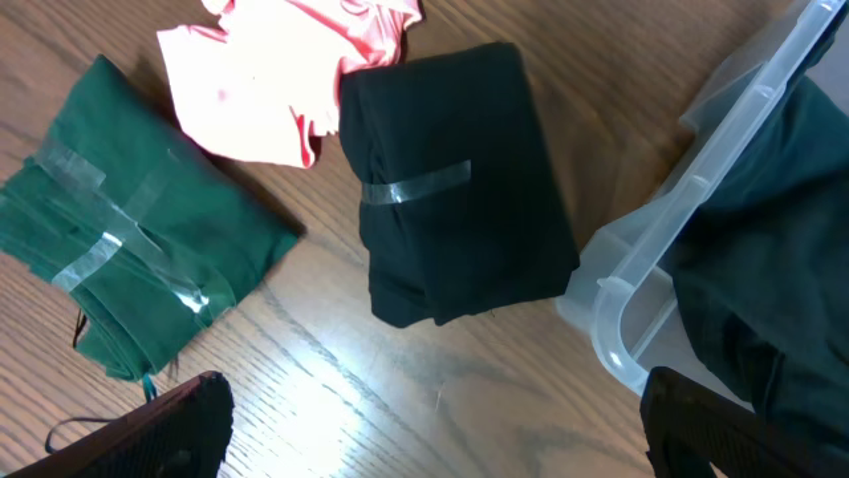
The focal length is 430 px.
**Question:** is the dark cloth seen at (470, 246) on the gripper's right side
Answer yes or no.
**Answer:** Yes

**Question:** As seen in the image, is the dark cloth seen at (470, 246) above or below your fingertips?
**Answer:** Above

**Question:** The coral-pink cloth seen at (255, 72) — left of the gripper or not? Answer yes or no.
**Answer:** Yes

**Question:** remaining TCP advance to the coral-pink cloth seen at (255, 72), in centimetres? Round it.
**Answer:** 24

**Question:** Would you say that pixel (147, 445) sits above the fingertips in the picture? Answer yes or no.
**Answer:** No

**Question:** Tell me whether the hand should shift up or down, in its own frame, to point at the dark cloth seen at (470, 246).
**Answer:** down

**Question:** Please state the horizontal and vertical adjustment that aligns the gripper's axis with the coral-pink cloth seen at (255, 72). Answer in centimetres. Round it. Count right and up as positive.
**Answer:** -12, 5

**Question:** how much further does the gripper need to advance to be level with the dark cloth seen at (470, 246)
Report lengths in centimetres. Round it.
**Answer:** 17

